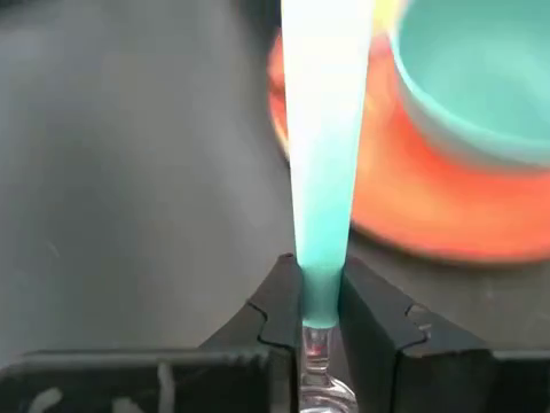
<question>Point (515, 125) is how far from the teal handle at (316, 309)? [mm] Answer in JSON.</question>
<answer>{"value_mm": 205}</answer>
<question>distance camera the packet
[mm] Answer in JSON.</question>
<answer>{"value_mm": null}</answer>
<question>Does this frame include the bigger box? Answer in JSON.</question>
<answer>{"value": false}</answer>
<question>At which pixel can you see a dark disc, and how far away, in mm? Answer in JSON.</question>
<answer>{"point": null, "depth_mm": null}</answer>
